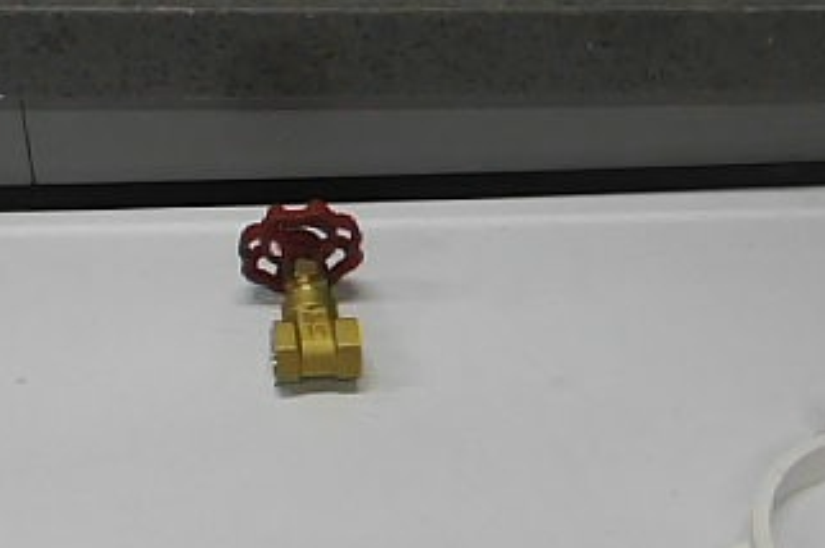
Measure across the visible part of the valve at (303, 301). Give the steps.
True span ≈ 7.3 cm
Edge pixels: (298, 206), (307, 378)
Span in pixels = sqrt((307 - 298)^2 + (378 - 206)^2) = 172 px
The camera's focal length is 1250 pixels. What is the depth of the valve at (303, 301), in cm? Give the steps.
Distance from the camera = focal length * true span / span in pixels = 1250 * 7.3 / 172 = 53.1 cm
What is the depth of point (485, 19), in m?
0.541
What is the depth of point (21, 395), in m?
0.488
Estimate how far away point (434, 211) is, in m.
0.599
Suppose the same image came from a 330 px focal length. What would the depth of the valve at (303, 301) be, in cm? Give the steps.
Distance from the camera = focal length * true span / span in pixels = 330 * 7.3 / 172 = 14.0 cm
